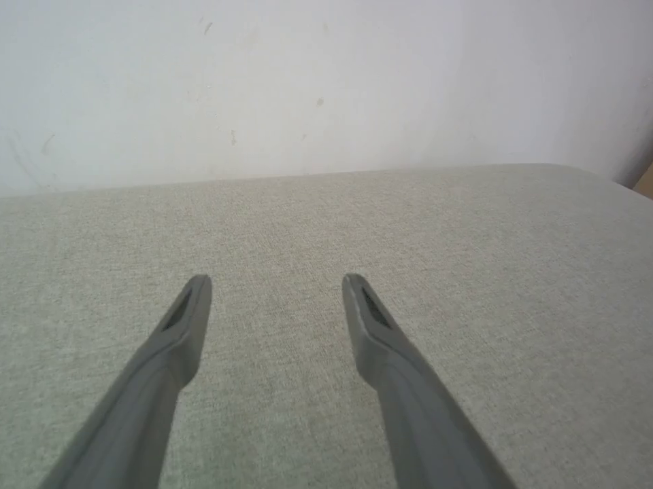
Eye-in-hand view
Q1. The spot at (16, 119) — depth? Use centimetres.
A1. 33.3

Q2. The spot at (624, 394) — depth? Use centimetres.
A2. 18.1

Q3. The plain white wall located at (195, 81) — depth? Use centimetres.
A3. 39.3

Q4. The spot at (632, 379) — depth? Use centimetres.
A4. 18.9

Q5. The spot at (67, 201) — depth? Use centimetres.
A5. 26.9

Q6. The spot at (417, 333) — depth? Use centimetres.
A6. 19.4

